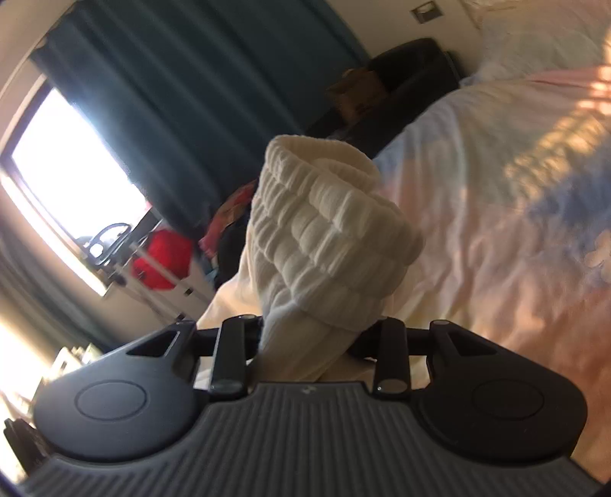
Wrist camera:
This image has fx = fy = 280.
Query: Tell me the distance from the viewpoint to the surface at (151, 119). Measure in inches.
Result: 50.4 inches
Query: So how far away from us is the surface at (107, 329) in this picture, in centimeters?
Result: 165.7 centimeters
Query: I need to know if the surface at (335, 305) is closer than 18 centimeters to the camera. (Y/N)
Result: Y
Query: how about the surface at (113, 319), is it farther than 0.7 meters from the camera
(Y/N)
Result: Y
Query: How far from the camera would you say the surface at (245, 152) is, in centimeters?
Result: 151.6 centimeters
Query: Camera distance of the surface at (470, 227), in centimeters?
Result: 36.3 centimeters
